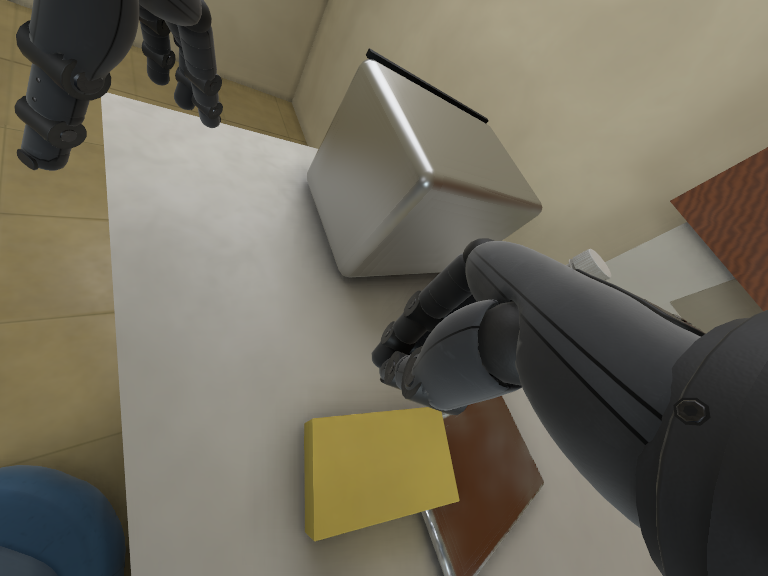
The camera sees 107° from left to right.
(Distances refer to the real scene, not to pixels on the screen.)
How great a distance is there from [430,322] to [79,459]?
111.7cm

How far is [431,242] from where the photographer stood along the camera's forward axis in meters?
0.36

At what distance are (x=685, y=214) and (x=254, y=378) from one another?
0.80 m

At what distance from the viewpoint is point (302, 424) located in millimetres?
264

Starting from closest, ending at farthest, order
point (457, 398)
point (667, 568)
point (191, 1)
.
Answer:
point (667, 568)
point (457, 398)
point (191, 1)

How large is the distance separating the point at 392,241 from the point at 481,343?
0.808 feet

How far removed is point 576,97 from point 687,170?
0.33 metres

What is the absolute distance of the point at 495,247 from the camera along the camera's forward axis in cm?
11.3

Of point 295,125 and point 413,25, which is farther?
point 295,125

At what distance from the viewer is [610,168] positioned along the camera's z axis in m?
0.74

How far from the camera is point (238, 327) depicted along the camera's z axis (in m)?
0.27

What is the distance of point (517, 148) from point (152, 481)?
1.09 metres

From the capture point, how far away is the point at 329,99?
171.1 centimetres

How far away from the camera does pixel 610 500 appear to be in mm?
58

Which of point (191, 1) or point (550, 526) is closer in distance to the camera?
point (191, 1)

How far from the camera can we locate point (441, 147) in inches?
11.46

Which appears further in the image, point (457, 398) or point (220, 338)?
point (220, 338)

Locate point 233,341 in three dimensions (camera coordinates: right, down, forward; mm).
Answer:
(-139, 49, 265)

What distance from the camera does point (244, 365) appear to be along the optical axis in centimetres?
26.1

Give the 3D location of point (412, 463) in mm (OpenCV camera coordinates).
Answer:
(25, 156, 255)

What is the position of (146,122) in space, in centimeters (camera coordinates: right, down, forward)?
(-26.7, -18.6, 32.3)

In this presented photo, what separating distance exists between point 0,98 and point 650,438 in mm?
1918

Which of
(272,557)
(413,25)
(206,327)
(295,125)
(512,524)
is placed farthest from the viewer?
(295,125)
